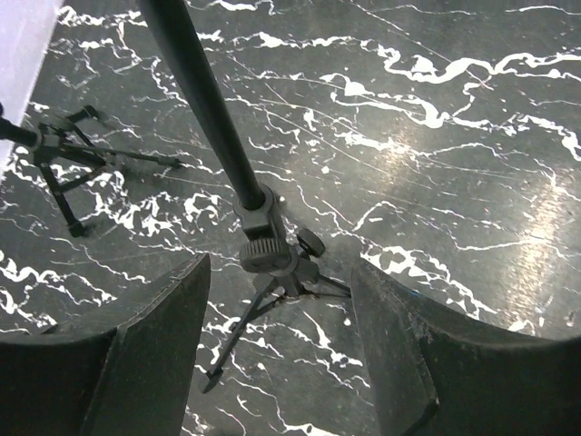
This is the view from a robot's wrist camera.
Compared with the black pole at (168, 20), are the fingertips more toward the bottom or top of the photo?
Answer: bottom
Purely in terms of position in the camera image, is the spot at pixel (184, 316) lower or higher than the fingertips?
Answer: lower
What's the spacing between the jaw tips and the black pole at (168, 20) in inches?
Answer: approximately 3.8 in
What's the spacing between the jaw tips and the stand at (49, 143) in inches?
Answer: approximately 11.5 in
